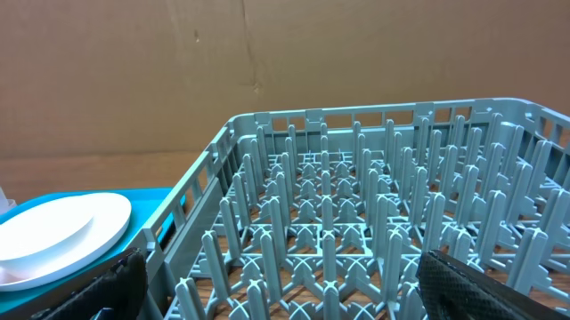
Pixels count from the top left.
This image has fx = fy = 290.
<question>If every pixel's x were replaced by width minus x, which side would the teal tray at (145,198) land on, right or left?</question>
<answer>Right</answer>
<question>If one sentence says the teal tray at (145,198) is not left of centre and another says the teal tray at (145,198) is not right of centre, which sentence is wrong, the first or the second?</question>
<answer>The first</answer>
